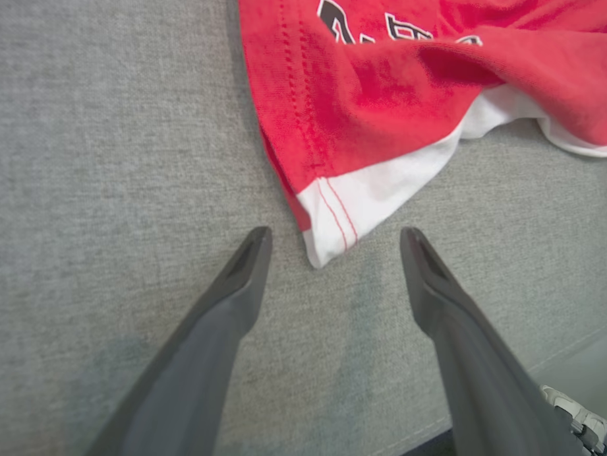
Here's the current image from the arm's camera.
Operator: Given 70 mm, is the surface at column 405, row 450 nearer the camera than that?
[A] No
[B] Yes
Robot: [A]
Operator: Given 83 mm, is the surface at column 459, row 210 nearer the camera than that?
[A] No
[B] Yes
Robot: [A]
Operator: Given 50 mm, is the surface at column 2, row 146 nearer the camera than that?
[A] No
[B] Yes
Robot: [A]
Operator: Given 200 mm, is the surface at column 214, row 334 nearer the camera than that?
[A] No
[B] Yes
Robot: [B]
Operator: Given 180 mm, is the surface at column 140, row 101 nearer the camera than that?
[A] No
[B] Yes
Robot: [B]
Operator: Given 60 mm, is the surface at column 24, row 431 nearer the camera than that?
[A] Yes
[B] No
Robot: [B]
